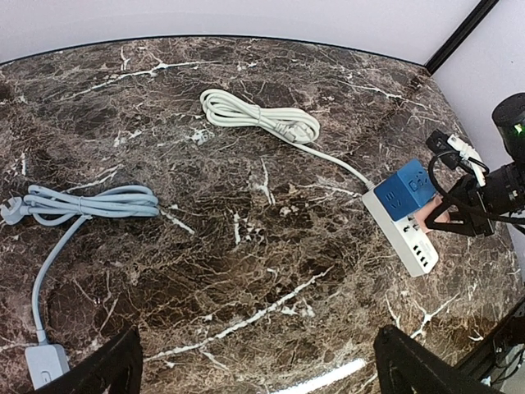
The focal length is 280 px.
Prompt: from the fingertips to the blue cube socket, what's the x, y, z offset in centimeters? axes are x forward, y left, z up.
Response: (24.6, -19.4, 6.0)

Prompt: Find x, y, z, in centimeters, such that the white power strip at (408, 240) is at the fingertip point plus (x, y, z) along the camera axes x forward, y left, z up.
Response: (28.1, -22.5, -0.9)

